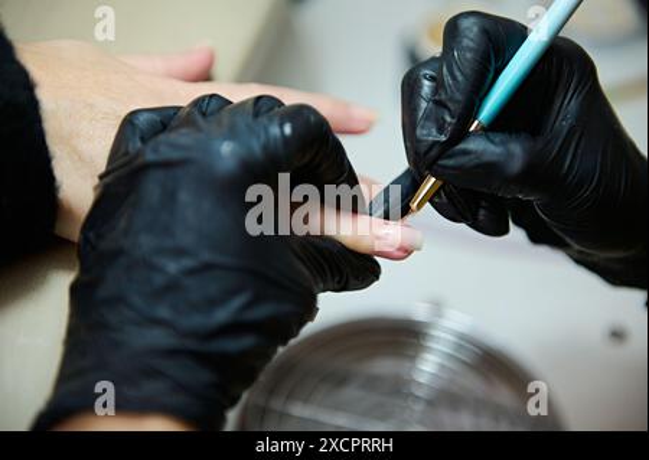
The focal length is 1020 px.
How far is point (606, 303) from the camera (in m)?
0.52
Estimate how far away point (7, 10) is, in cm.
46.0
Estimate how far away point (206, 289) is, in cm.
33.2
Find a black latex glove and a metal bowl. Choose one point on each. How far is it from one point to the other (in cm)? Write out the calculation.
Black latex glove: at (198, 260), depth ≈ 33.1 cm
Metal bowl: at (394, 381), depth ≈ 48.4 cm
Difference across the image ≈ 9.6 cm
Depth difference = 48.4 − 33.1 = 15.3 cm
Total distance = √(difference across the image² + depth difference²) = √(9.6² + 15.3²) = 18.1 cm
